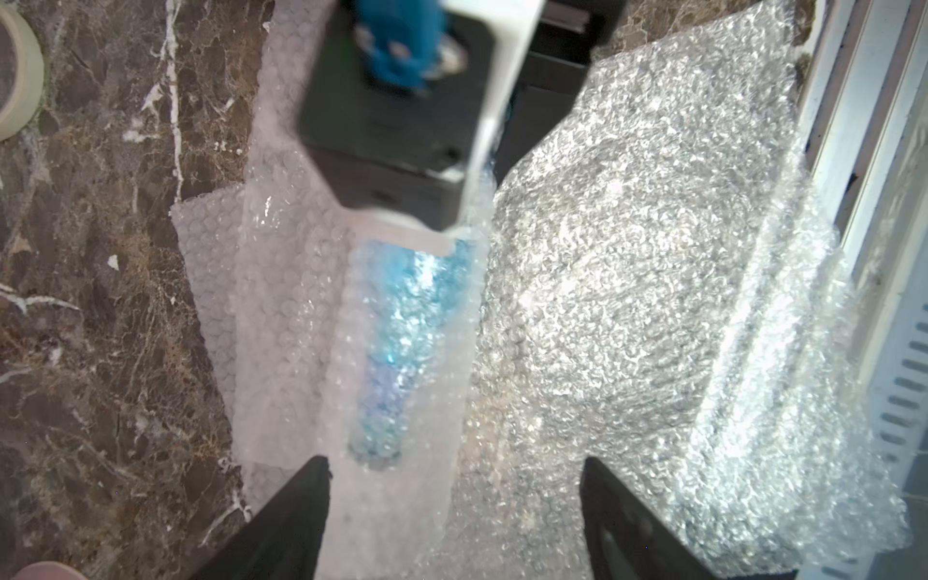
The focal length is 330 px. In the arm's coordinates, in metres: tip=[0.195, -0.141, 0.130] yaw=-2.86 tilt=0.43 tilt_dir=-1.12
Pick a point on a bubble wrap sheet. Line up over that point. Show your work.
Bubble wrap sheet: pixel (627, 301)
Where the gripper would land: (467, 364)
Gap right in the picture: about 0.103 m
Gap up in the picture: about 0.037 m
Picture right, in the arm's axes = (cos(yaw), sin(yaw)) = (cos(-2.86), sin(-2.86)) = (-0.961, -0.278)
Picture up, in the arm's axes = (-sin(yaw), cos(yaw)) = (0.278, -0.961)
Move = gap right * picture right + gap up * picture up = 0.103 * (-0.961, -0.278) + 0.037 * (0.278, -0.961) = (-0.089, -0.064) m
Goal = tip + move = (0.195, -0.141) + (-0.089, -0.064) = (0.106, -0.205) m
Distance to move = sqrt((-0.089)^2 + (-0.064)^2) = 0.110 m
Already lined up (within 0.02 m)? 0.110 >= 0.02, so no
